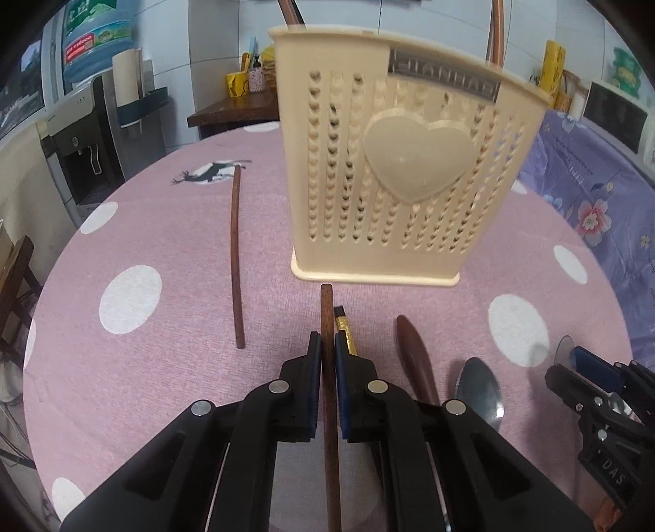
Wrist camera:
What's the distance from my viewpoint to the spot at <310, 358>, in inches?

Around 3.8 inches.

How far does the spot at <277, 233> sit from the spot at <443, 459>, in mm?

About 198 millimeters, straight-line.

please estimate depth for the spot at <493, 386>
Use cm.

It's roughly 11.0 centimeters from the lens.

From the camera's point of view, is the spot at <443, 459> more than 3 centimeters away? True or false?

True.

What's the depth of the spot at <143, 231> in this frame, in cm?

Somewhere near 20.9 centimeters.

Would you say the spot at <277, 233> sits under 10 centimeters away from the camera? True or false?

False.

